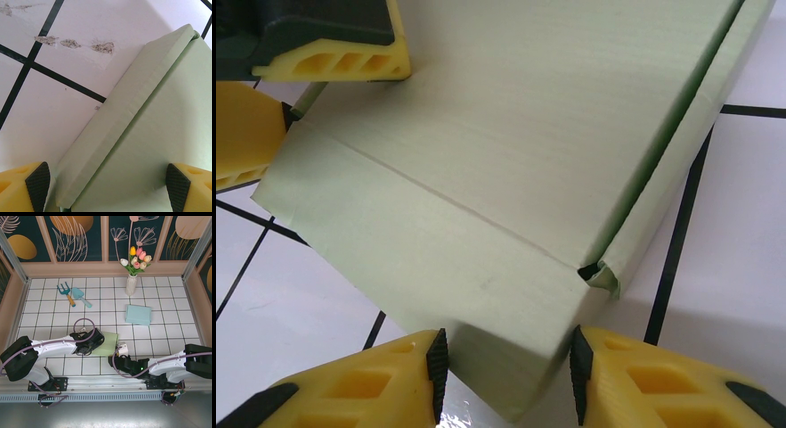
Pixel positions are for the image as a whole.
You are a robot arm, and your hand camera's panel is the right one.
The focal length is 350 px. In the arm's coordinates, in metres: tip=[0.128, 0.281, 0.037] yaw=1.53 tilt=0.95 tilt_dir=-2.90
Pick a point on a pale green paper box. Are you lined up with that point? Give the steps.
Pale green paper box: pixel (483, 161)
Going straight down, the gripper lands at: (509, 348)
Offset right in the image ≈ -0.002 m
Offset up in the image ≈ 0.053 m
Image right, in the arm's axes = (cos(yaw), sin(yaw)) = (cos(1.53), sin(1.53)) = (0.041, 0.999)
Image up, in the arm's axes = (-sin(yaw), cos(yaw)) = (-0.999, 0.041)
Move = offset right * image right + offset up * image up = -0.002 * (0.041, 0.999) + 0.053 * (-0.999, 0.041) = (-0.053, 0.000) m
Goal = tip + move = (0.128, 0.281) + (-0.053, 0.000) = (0.075, 0.281) m
Distance to move = sqrt((-0.053)^2 + 0.000^2) = 0.053 m
Lined up (within 0.02 m)? 0.053 >= 0.02, so no
